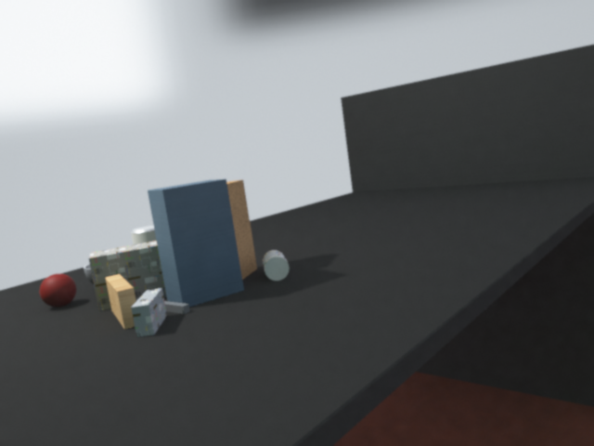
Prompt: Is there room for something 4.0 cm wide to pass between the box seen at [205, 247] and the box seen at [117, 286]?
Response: Yep.

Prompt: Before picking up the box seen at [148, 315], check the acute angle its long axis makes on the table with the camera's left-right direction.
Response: 88°.

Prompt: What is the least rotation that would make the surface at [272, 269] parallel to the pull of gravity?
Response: 0°.

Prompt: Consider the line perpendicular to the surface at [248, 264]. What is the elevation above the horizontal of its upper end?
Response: 0°.

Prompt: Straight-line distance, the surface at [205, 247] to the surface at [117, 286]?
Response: 15.9 cm.

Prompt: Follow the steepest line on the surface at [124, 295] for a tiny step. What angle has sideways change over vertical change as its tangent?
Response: 1°.

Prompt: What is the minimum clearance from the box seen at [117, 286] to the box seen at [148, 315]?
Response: 1.0 cm.

